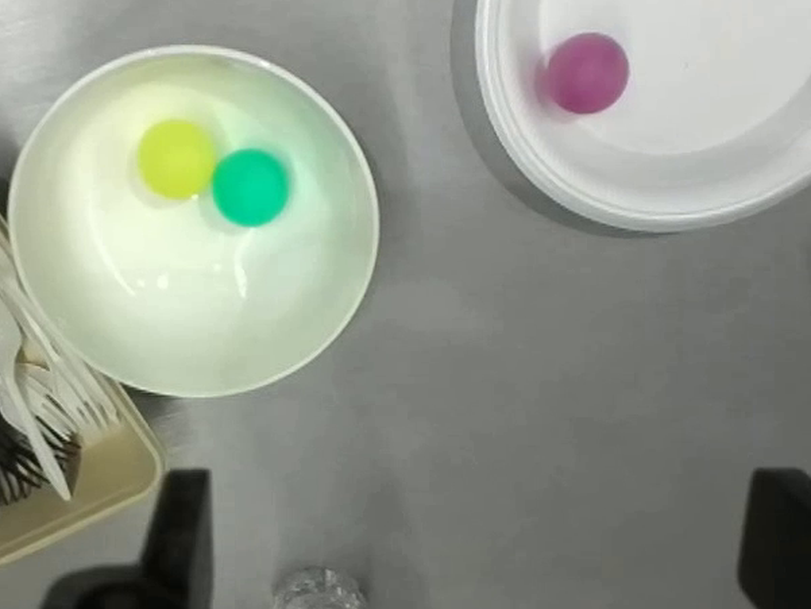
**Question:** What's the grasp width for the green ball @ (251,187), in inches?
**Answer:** About 1.6 inches.

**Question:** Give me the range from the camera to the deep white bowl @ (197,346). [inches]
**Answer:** About 21.1 inches from the camera.

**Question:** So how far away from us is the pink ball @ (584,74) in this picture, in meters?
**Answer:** About 0.486 meters from the camera.

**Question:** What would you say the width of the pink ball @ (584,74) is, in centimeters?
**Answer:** Maybe 4.3 centimeters.

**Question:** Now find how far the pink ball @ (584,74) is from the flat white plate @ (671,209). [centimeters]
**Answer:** Best guess: 9.9 centimeters.

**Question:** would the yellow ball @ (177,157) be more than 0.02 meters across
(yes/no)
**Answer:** yes

